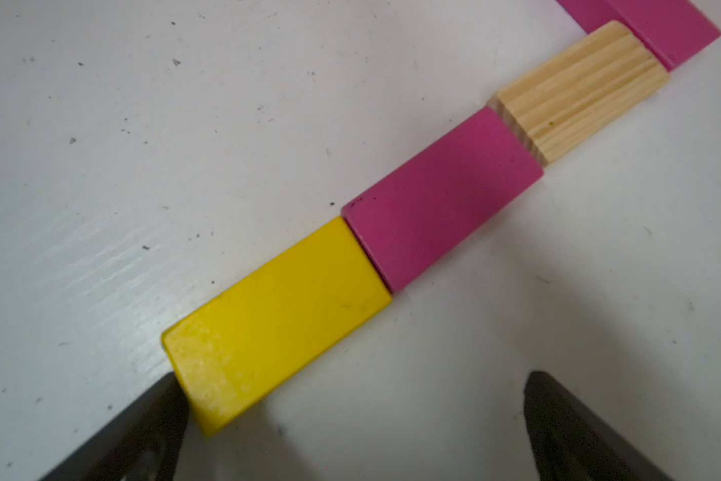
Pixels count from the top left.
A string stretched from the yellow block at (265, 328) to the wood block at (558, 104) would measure twelve centimetres.
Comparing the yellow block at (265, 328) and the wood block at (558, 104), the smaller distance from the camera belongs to the yellow block.
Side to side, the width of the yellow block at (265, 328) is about three centimetres.
